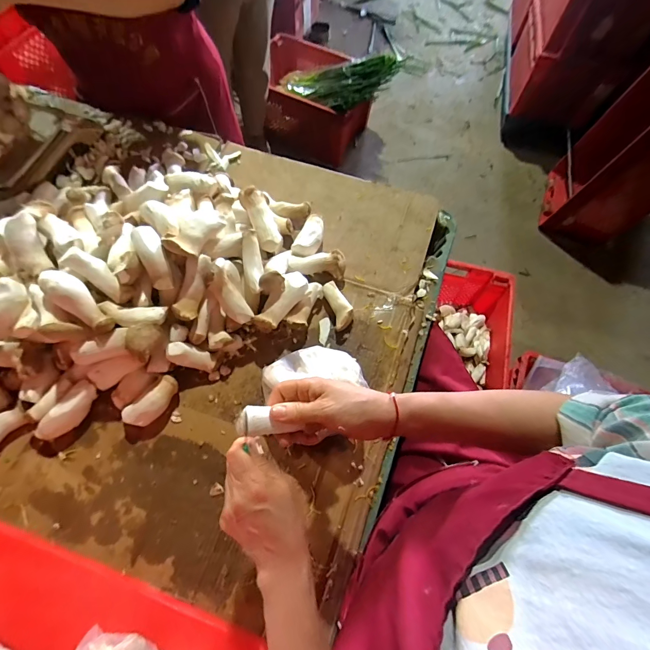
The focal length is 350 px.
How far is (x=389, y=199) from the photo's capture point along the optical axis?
0.727m

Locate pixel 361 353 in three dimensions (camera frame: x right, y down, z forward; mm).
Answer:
(64, 49, 611)

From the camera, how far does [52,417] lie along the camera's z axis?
0.518m

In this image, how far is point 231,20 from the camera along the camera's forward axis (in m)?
1.301

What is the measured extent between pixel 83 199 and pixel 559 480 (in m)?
0.795

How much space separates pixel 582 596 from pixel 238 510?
0.882ft

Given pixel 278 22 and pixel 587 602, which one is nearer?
pixel 587 602

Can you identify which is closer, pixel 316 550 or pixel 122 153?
pixel 316 550

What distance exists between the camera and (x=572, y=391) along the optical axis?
1006mm

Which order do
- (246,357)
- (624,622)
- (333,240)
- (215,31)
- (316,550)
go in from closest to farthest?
(624,622) → (316,550) → (246,357) → (333,240) → (215,31)

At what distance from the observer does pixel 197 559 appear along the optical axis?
489mm

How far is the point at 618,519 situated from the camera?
21.7 centimetres

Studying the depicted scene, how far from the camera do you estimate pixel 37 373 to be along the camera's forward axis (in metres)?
0.544

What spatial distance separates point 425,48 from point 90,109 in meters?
2.253

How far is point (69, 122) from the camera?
72.4cm

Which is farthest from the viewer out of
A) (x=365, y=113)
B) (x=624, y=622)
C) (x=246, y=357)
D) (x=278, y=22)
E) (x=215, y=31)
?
(x=278, y=22)

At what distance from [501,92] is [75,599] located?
8.426ft

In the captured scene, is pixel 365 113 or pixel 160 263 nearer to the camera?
pixel 160 263

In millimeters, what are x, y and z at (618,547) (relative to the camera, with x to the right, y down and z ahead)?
(170, 129, 205)

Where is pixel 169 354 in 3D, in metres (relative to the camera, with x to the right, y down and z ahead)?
(-0.243, 0.045, 0.552)

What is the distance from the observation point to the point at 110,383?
0.553 metres

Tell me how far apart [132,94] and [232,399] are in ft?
2.474

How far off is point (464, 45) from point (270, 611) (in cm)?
295.3
